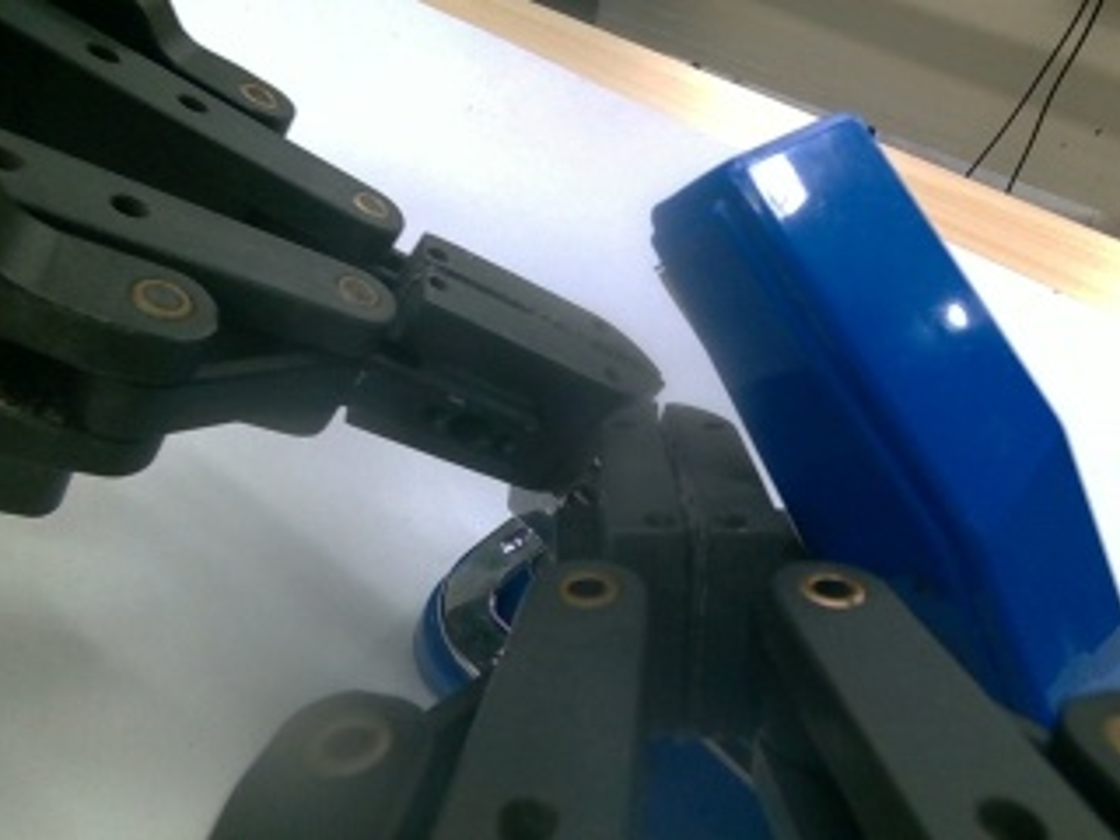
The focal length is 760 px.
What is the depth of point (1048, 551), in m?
0.07
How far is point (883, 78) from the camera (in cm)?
123.5
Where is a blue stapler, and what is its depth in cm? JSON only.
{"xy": [887, 404], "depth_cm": 6.4}
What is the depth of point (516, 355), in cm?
9.9
